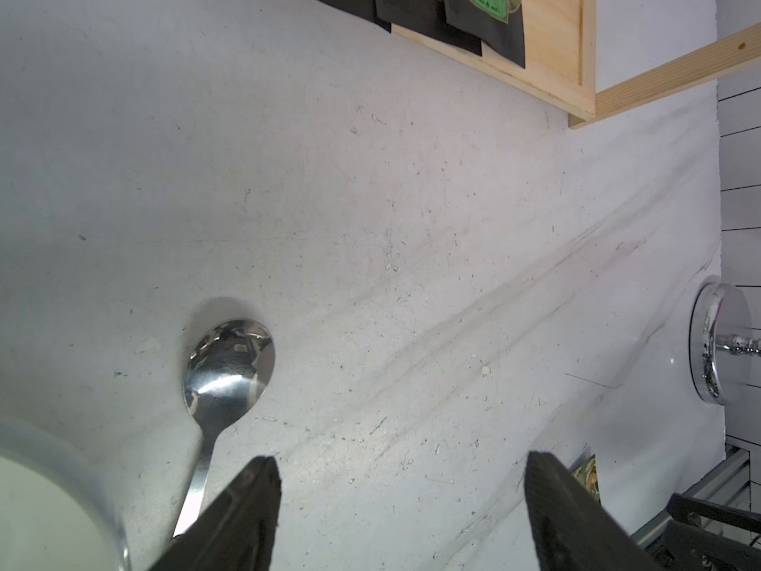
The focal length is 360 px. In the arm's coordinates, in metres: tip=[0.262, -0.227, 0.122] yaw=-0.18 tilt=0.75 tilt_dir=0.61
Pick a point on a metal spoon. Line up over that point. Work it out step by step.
Metal spoon: pixel (230, 367)
Going straight down, the gripper lands at: (278, 378)
Error right in the image ≈ -0.025 m
Error up in the image ≈ 0.012 m
Image right, in the arm's axes = (cos(yaw), sin(yaw)) = (cos(-0.18), sin(-0.18)) = (0.984, -0.179)
Image up, in the arm's axes = (-sin(yaw), cos(yaw)) = (0.179, 0.984)
Move = error right × image right + error up × image up = -0.025 × (0.984, -0.179) + 0.012 × (0.179, 0.984) = (-0.022, 0.016) m
New position = tip + move = (0.262, -0.227) + (-0.022, 0.016) = (0.240, -0.211) m
Length of the move = √((-0.022)² + 0.016²) = 0.027 m
Lined up before the move (within 0.02 m)? 0.027 ≥ 0.02, so no
